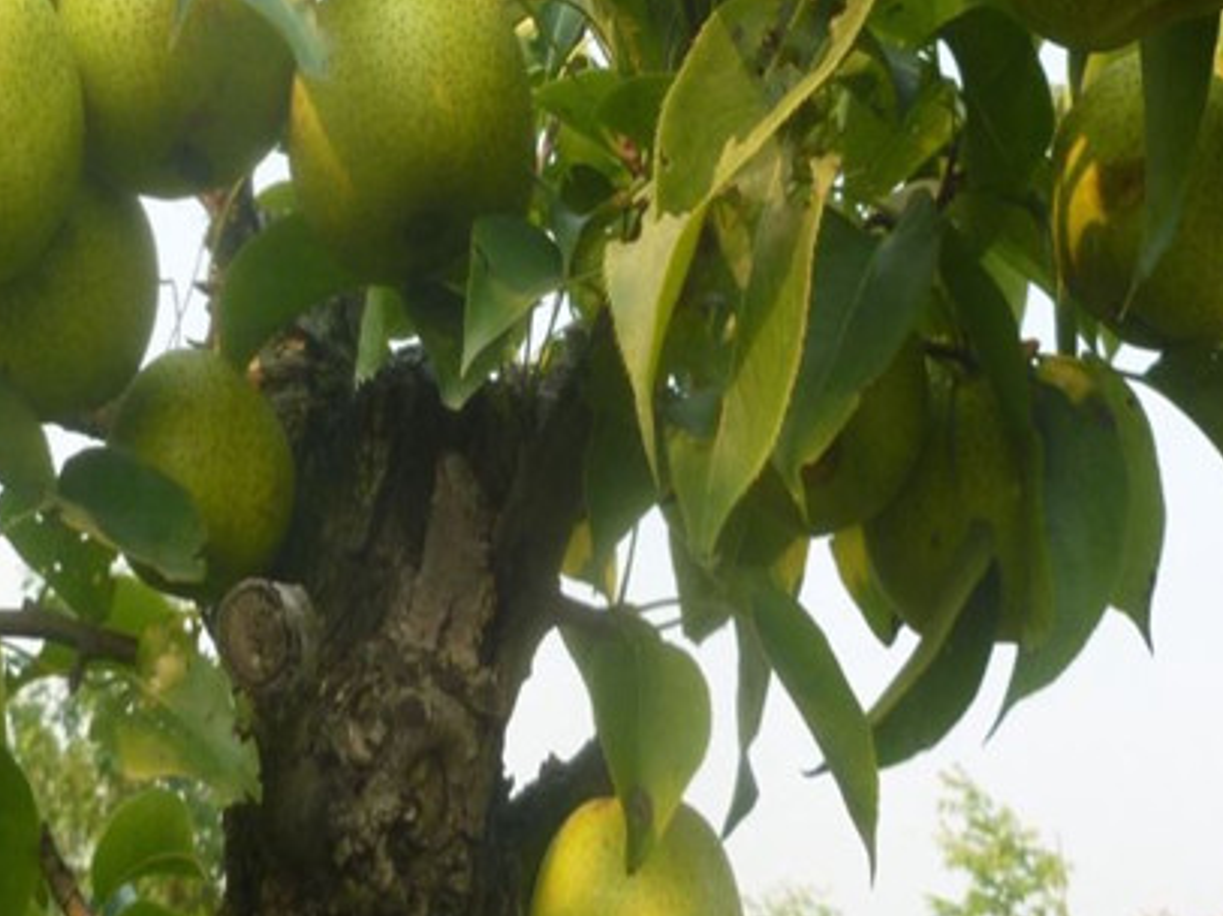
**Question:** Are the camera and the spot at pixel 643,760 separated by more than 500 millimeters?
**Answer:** yes

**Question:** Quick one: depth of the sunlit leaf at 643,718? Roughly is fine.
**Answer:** 88 centimeters

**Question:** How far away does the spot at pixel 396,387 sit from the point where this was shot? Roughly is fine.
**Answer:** 92 centimeters

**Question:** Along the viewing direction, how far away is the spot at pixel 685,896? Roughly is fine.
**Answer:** 90 centimeters

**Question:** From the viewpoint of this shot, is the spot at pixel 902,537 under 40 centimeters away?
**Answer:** no

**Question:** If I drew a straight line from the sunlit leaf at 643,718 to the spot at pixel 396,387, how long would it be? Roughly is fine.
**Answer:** 11 centimeters

